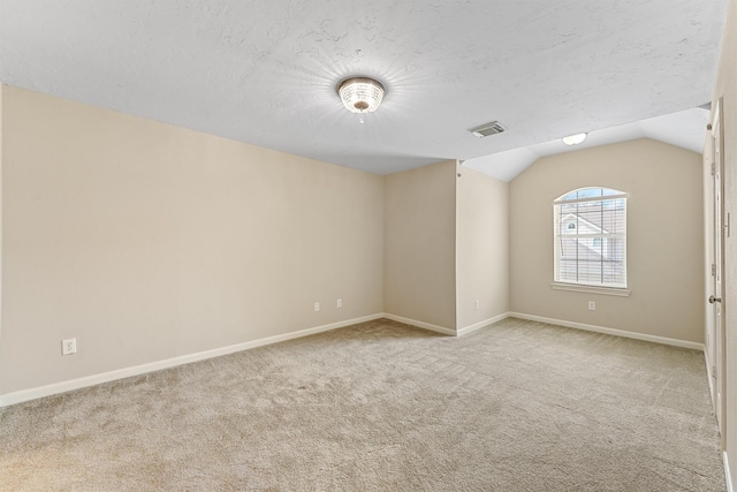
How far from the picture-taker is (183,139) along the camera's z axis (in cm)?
321

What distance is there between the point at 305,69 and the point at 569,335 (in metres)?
4.46

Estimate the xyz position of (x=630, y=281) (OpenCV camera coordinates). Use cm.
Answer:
(348, 47, 420)

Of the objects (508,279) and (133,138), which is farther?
(508,279)

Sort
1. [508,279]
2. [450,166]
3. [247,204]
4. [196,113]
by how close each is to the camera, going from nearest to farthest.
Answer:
[196,113] → [247,204] → [450,166] → [508,279]

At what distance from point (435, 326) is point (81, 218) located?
13.3 ft

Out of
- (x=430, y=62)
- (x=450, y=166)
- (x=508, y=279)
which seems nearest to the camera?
(x=430, y=62)

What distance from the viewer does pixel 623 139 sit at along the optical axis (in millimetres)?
4172

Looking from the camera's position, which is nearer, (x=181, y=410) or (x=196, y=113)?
(x=181, y=410)

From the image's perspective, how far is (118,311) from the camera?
283cm

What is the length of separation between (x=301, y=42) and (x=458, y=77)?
3.57 feet

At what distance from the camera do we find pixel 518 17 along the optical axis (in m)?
1.63

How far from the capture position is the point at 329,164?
14.8ft

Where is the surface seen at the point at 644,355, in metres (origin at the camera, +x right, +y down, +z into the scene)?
(3.04, 1.21, 3.48)

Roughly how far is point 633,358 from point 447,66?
3579 millimetres

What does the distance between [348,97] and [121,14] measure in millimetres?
1319

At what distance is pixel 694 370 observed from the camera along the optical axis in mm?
3041

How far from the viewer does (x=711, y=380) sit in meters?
2.65

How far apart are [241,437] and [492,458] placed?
1.53 metres

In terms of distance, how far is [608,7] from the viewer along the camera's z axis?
1.54 m

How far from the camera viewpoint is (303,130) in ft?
10.7

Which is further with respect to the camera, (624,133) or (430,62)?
(624,133)

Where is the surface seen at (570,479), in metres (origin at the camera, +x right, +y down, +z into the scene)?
(1.05, 1.21, 1.64)
